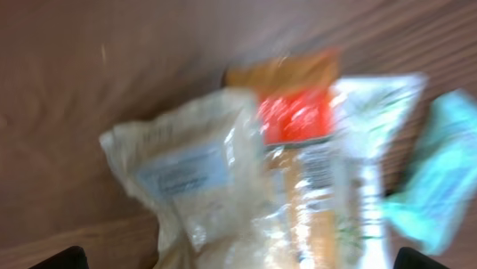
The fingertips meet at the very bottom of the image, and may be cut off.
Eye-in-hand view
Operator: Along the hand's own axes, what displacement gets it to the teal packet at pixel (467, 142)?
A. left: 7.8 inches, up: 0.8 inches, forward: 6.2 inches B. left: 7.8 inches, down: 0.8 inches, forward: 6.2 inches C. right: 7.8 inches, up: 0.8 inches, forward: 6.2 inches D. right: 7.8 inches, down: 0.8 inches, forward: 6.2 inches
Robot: D
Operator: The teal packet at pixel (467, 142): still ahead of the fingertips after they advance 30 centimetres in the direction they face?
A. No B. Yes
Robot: A
